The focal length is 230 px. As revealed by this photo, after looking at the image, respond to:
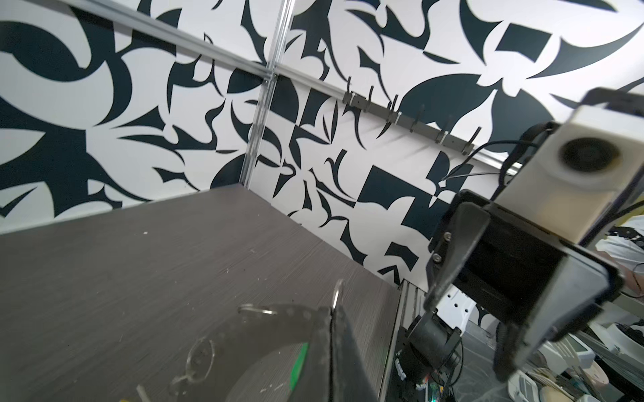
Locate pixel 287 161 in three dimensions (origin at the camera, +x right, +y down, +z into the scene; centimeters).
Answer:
(-16.9, -11.3, 88.4)

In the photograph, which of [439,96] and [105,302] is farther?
[439,96]

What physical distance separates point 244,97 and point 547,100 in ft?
2.891

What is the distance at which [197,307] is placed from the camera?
42.8cm

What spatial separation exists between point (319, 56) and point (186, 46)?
395mm

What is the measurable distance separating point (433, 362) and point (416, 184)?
44.1 centimetres

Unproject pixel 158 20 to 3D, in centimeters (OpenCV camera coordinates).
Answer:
(-36.5, -34.0, 47.5)

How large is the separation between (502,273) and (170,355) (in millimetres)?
458

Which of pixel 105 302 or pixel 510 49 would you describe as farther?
pixel 510 49

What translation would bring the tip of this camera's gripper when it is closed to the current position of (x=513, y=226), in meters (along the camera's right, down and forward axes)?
(0.124, -0.029, 0.058)

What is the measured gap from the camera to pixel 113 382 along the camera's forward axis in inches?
11.92

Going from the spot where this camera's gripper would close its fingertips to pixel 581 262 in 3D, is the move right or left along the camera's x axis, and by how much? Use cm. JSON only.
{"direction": "right", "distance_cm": 14.6}

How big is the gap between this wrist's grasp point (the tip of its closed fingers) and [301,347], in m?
0.421

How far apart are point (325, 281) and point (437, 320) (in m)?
0.295

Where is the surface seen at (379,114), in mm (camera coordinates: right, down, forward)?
(150, -223, 686)

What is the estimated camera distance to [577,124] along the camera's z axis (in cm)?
10.9

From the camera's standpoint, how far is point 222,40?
2.103ft

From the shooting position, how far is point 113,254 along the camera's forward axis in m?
0.455

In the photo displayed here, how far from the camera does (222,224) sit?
663 millimetres

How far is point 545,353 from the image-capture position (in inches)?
24.46

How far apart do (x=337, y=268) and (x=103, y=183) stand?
63.6 centimetres

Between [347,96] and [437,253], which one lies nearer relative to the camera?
[437,253]

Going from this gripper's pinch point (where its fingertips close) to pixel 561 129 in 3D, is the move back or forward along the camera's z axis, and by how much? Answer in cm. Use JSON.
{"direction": "forward", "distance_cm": 2.1}

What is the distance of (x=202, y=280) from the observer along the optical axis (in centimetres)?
48.2

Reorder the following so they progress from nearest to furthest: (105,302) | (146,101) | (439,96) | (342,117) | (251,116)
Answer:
(105,302) → (146,101) → (439,96) → (342,117) → (251,116)

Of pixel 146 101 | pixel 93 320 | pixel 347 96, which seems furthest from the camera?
pixel 347 96

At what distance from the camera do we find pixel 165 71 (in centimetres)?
55.6
